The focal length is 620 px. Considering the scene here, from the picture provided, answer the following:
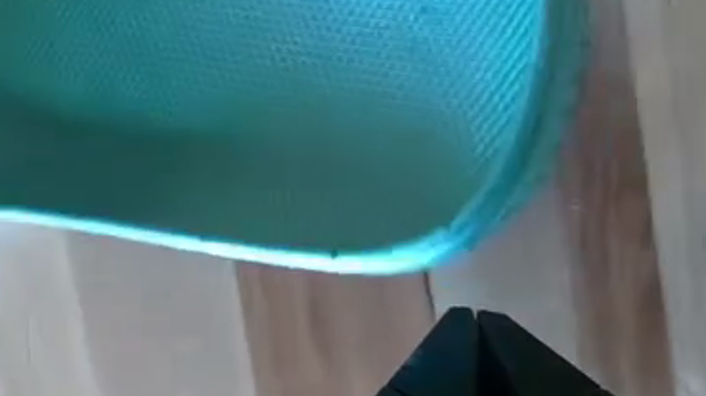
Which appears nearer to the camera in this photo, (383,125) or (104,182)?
(383,125)

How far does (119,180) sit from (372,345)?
67mm

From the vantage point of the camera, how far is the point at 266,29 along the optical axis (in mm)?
131

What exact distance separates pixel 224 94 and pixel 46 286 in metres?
0.07

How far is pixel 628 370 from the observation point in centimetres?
10.9

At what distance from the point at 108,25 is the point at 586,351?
0.402 ft

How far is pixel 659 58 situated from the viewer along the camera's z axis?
106mm

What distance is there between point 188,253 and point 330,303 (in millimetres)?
36

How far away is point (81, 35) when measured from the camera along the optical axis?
5.80 inches

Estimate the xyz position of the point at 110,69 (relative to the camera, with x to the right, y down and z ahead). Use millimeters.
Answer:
(-53, -28, 145)

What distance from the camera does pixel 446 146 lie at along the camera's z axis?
0.12m

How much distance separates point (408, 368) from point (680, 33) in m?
0.08

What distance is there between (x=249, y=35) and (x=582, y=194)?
0.07m

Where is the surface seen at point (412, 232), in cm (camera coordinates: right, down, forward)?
(1.2, 0.7, 12.0)

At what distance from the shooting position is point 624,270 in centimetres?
10.9

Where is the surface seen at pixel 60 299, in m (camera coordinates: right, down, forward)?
(-0.070, 0.025, 0.157)

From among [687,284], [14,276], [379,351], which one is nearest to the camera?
[687,284]

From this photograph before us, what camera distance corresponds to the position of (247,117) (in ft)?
0.44

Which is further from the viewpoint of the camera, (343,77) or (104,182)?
(104,182)

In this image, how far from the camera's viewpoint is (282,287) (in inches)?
5.32

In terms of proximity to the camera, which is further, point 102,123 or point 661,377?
point 102,123

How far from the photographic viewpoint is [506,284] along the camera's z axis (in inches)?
4.61

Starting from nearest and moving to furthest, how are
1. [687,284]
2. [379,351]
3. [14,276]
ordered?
[687,284] → [379,351] → [14,276]
